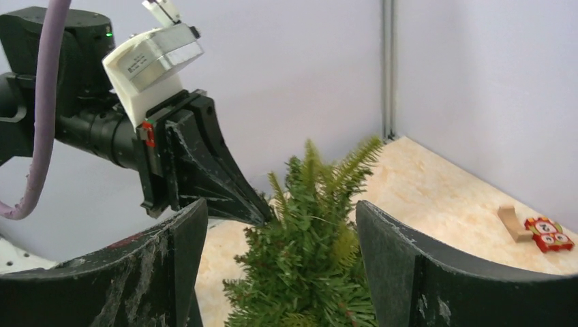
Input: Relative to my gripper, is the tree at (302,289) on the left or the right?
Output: right
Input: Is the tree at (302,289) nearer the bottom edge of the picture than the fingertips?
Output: yes
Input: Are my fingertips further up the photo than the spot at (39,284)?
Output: yes
